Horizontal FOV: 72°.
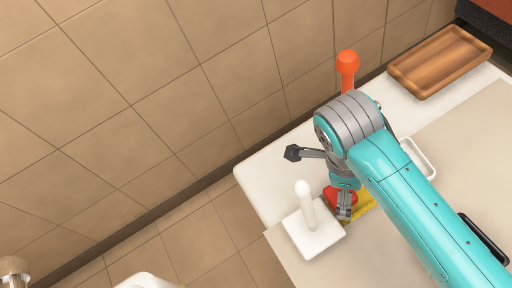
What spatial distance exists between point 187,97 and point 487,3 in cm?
122.3

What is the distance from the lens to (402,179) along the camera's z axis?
1.310ft

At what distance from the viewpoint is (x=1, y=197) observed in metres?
1.203

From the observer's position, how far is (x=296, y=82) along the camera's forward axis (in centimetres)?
157.6

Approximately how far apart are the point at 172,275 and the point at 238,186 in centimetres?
51.6

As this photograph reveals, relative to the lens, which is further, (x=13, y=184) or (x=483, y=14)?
(x=483, y=14)

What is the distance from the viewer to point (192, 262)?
1626mm

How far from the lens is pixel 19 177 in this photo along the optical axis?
3.875 feet

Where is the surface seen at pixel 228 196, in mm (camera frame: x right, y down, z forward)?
(-138, 263, 1750)

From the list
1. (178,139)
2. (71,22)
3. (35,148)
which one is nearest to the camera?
(71,22)

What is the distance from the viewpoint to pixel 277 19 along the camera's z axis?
4.118 ft

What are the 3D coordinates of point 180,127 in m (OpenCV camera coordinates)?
(-0.303, -0.066, 1.404)

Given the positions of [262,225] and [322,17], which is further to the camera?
[262,225]

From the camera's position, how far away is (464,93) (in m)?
0.774

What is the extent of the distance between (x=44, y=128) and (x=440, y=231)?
113.1 centimetres

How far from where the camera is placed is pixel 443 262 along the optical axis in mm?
369

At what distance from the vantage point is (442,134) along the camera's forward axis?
0.734 metres

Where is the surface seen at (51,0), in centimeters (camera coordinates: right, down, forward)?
(-49.8, -34.9, 85.1)

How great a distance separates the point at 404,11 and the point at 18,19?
1498 mm

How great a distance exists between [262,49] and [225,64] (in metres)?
0.157

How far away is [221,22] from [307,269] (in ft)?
2.706

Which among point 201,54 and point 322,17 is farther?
point 322,17

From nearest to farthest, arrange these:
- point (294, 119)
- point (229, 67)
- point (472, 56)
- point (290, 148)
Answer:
point (290, 148) → point (472, 56) → point (229, 67) → point (294, 119)
